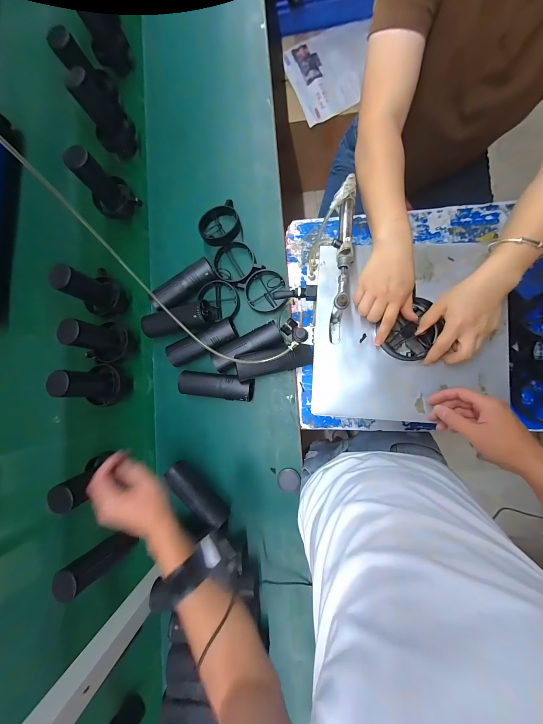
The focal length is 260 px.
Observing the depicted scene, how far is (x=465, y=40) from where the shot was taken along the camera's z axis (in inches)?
15.39

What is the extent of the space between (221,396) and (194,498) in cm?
24.3

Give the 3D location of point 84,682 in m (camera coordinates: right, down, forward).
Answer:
(-0.257, 0.440, 0.356)

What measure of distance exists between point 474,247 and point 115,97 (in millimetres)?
965

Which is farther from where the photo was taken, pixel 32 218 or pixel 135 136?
pixel 32 218

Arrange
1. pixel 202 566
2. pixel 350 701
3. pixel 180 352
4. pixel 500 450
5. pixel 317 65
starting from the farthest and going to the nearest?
pixel 317 65 > pixel 180 352 > pixel 202 566 > pixel 500 450 > pixel 350 701

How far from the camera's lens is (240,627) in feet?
1.126

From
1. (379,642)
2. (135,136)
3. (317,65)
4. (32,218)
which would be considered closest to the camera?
(379,642)

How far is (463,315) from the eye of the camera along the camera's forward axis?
0.370 meters

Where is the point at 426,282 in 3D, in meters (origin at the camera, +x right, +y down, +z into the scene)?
(0.259, -0.133, 0.434)

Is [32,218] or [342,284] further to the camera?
[32,218]

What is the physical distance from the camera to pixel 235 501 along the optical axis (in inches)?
23.69

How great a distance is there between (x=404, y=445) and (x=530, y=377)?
0.293 meters

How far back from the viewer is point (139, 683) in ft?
1.990

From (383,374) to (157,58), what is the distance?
3.582ft

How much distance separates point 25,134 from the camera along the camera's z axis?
0.795m

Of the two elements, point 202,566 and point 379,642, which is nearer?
point 379,642

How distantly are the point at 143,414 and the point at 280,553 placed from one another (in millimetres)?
471

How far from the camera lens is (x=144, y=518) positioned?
14.39 inches

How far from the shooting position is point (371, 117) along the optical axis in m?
0.398

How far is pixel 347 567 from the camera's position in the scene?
0.934 ft

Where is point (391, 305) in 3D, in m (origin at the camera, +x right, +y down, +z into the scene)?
(0.182, -0.086, 0.393)

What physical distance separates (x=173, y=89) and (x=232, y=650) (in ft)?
4.223
